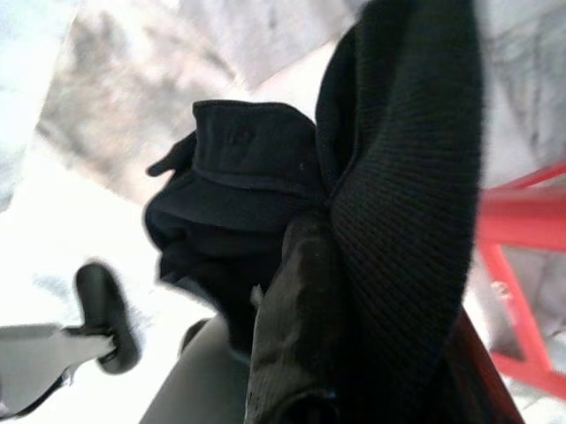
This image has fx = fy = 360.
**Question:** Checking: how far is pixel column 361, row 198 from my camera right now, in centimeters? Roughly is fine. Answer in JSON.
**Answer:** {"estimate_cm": 7}

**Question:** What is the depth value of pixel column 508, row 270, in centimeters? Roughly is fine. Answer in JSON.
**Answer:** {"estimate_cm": 52}

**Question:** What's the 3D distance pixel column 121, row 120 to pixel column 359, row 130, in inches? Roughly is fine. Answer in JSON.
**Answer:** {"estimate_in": 25}

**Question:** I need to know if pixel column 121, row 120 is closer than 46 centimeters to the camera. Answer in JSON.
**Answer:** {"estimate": false}

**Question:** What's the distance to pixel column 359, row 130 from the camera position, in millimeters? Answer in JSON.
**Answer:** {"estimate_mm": 77}

